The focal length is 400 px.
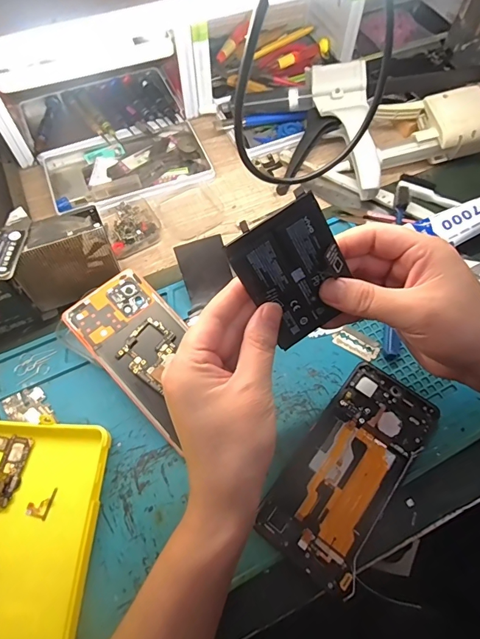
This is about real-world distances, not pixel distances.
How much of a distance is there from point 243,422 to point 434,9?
689 mm

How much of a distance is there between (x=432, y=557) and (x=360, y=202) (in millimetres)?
422

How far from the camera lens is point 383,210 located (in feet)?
1.444

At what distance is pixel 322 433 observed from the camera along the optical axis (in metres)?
0.329

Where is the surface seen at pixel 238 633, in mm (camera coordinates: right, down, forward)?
(-1, 209, 268)

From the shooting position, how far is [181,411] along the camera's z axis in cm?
22.9

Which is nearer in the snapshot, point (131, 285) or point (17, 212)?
point (17, 212)

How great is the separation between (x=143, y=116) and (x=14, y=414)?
1.174 feet

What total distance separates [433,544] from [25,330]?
1.686 feet

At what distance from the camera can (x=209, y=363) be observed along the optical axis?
0.237 meters

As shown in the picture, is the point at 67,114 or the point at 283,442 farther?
the point at 67,114

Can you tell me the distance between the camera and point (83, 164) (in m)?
0.470

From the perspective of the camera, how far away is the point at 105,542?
0.294 metres

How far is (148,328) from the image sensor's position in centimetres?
35.0

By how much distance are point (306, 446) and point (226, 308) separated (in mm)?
144

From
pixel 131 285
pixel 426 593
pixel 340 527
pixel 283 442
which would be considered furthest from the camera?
pixel 426 593

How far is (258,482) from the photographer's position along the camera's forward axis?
221 millimetres

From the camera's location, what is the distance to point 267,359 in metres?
0.245

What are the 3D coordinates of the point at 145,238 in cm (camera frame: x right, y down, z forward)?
(-9.8, -8.5, 42.2)

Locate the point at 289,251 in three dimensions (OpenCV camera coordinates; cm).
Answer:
(3.1, -4.3, 25.3)

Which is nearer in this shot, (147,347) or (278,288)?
(278,288)

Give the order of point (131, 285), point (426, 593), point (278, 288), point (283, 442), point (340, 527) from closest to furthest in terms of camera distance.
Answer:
point (278, 288) → point (340, 527) → point (283, 442) → point (131, 285) → point (426, 593)

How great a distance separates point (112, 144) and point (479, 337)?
42.6cm
